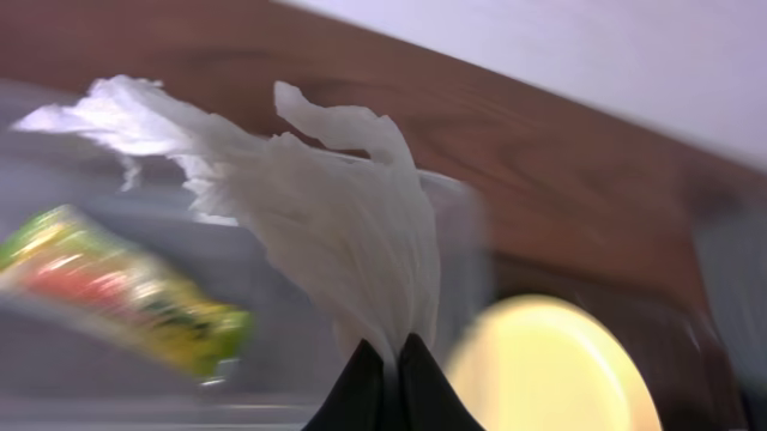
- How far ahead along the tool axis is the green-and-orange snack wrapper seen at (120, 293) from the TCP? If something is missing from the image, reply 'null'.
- ~0.102 meters.
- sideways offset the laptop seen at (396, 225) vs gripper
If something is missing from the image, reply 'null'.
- null
